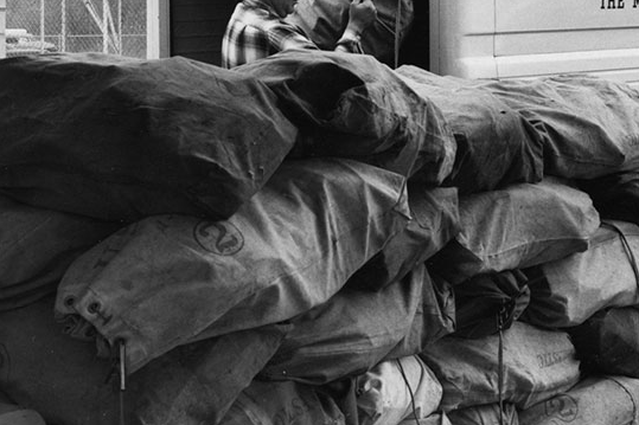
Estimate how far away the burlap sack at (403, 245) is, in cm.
380.9
